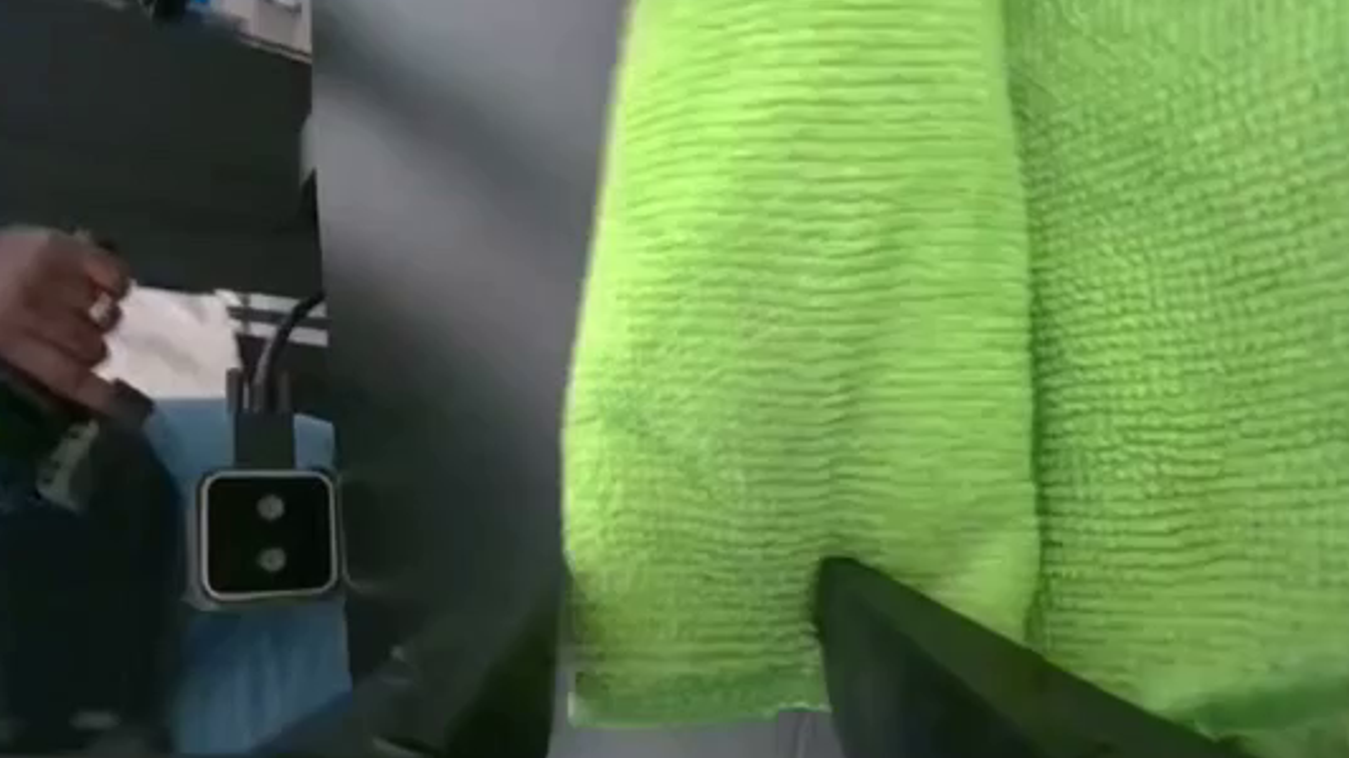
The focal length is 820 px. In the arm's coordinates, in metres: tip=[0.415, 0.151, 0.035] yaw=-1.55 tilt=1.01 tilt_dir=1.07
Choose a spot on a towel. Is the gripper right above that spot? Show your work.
Towel: at (1002, 338)
Spot straight below the gripper: (699, 581)
Error right in the picture: about 0.032 m
Error up in the picture: about 0.030 m
Picture right, in the arm's axes = (cos(yaw), sin(yaw)) = (cos(-1.55), sin(-1.55)) = (0.021, -1.000)
Picture up, in the arm's axes = (-sin(yaw), cos(yaw)) = (1.000, 0.021)
Move = error right * picture right + error up * picture up = 0.032 * (0.021, -1.000) + 0.030 * (1.000, 0.021) = (0.031, -0.031) m
Goal = tip + move = (0.415, 0.151) + (0.031, -0.031) = (0.446, 0.120) m
Length of the move = sqrt(0.031^2 + (-0.031)^2) = 0.044 m
Lined up (within 0.02 m)? 0.044 >= 0.02, so no
